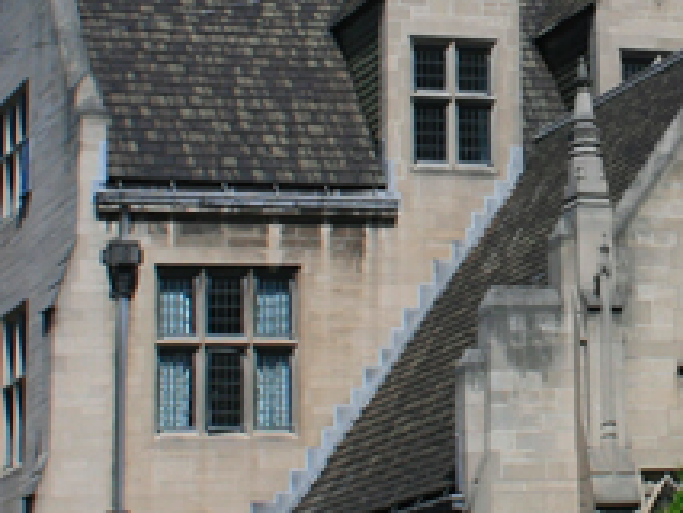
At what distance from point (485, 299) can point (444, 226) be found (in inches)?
268

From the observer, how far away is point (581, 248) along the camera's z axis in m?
26.8

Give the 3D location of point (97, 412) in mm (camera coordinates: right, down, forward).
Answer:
(-3064, 1988, 31879)

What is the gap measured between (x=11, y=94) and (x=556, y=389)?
12505 millimetres

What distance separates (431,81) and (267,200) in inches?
124

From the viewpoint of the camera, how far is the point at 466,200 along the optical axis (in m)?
33.3

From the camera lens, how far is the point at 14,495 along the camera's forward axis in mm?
33435

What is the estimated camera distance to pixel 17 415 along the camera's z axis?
34741 mm

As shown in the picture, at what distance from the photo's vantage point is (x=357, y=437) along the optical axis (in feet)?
103

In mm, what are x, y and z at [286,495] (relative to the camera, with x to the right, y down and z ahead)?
(-689, 3085, 31915)

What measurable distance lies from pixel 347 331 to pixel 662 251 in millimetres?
6660

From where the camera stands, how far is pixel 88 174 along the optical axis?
3191 centimetres

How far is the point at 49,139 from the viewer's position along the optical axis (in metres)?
33.7

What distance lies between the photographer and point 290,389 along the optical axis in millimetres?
32496

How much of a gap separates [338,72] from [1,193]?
543cm

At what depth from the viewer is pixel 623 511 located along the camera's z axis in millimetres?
26107

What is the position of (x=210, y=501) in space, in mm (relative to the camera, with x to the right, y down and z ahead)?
(-1664, 3154, 31898)

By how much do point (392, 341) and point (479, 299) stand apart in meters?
3.14
